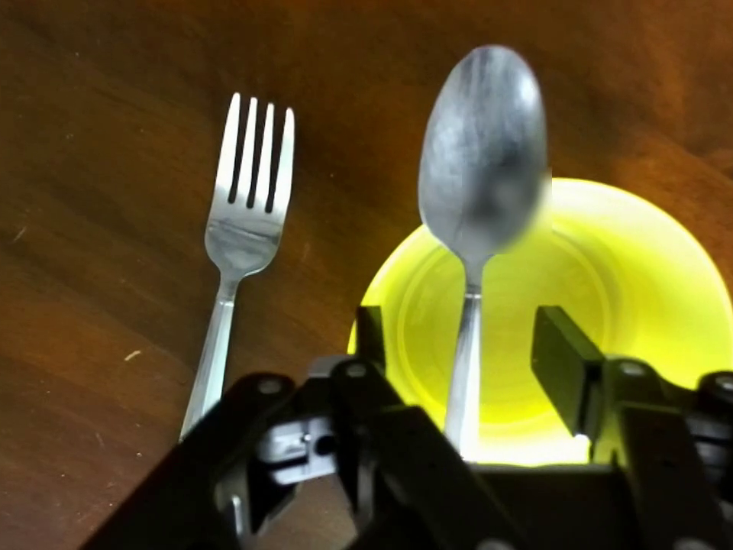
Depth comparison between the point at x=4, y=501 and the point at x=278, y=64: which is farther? The point at x=4, y=501, I'd say.
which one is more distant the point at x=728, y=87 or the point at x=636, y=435 Farther: the point at x=728, y=87
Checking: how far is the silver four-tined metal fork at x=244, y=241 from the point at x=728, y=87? I get 184 millimetres.
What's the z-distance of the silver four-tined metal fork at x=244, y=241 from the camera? The silver four-tined metal fork at x=244, y=241 sits about 209 millimetres away.
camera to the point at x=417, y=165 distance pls I'd estimate 207 millimetres.
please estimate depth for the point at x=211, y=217 Around 208 millimetres.
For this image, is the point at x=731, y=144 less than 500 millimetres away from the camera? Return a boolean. true
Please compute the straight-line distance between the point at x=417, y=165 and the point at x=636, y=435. I get 134 millimetres.
